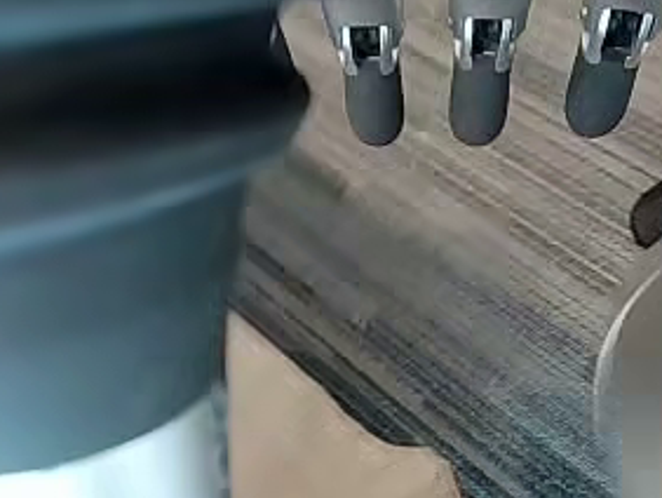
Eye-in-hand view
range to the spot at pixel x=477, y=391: 65 centimeters
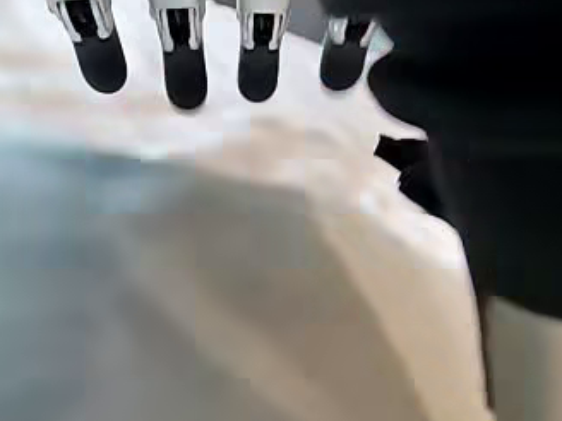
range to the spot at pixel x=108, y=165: 16 centimeters
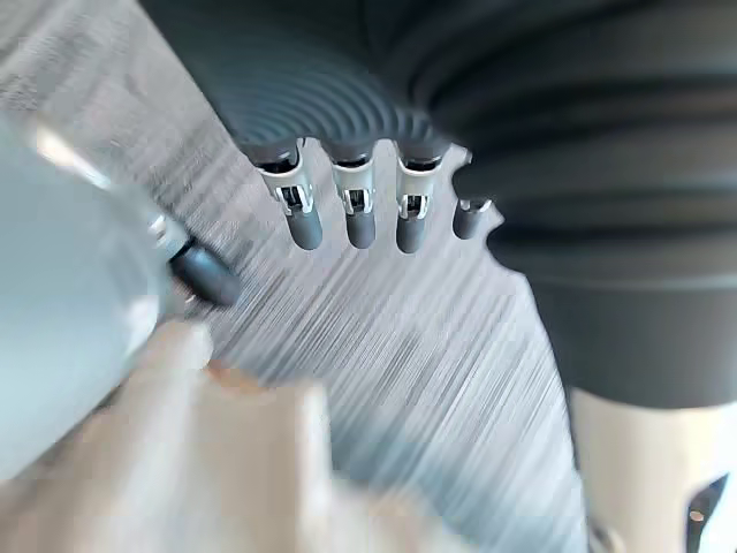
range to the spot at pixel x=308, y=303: 66 centimeters
